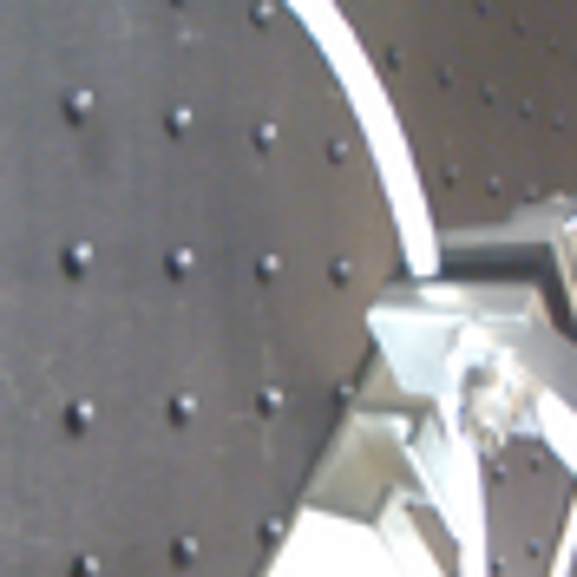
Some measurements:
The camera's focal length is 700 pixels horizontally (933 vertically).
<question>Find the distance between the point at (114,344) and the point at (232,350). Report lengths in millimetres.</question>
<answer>31 mm.</answer>
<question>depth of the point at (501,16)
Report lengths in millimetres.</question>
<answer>245 mm.</answer>
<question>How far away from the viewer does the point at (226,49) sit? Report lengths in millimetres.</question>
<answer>167 mm.</answer>
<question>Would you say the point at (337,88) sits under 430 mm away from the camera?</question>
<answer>Yes.</answer>
